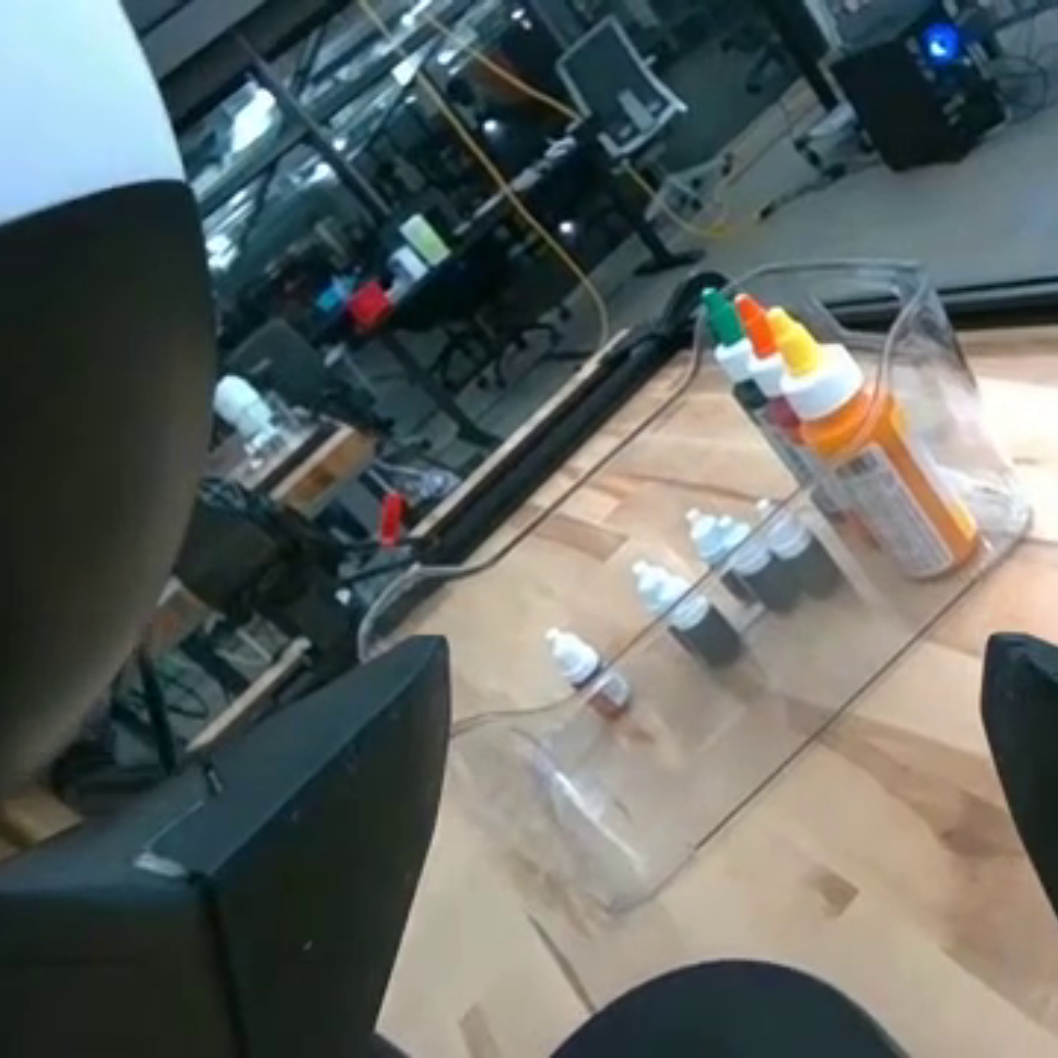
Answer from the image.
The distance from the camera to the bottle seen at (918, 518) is 14.1 inches.
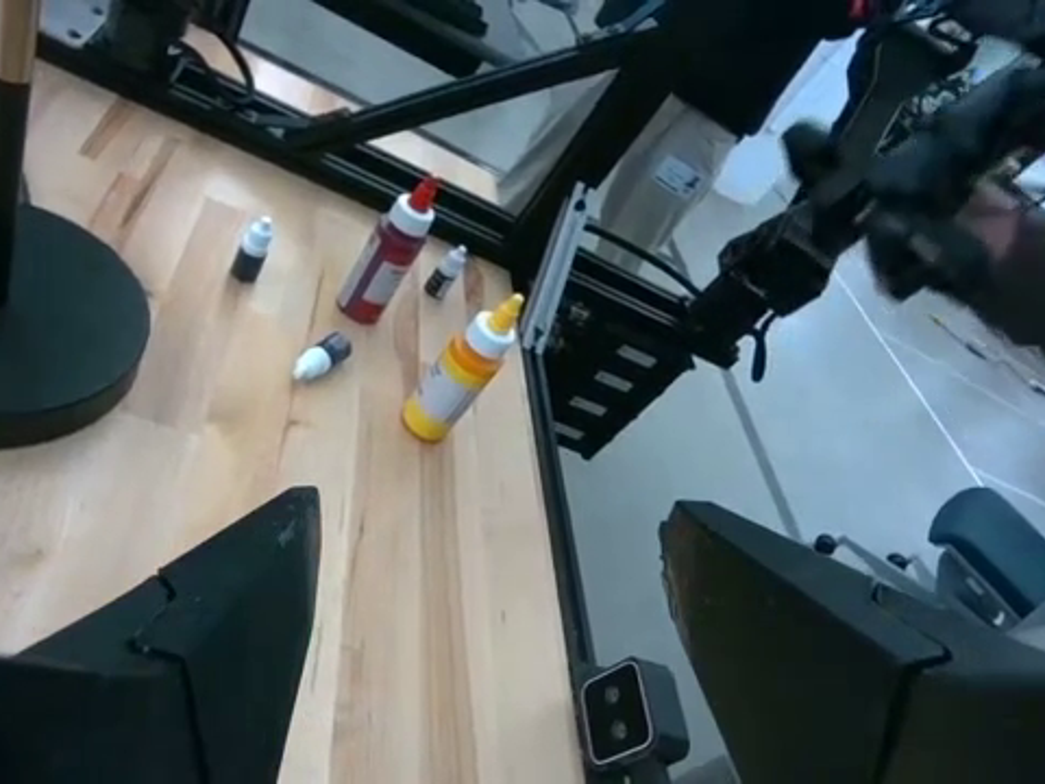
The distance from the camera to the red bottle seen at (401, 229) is 18.2 inches.
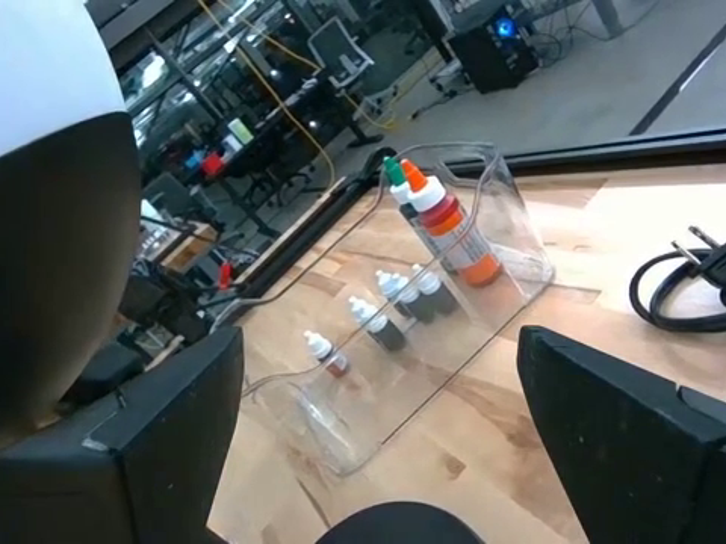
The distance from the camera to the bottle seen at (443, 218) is 15.0 inches.
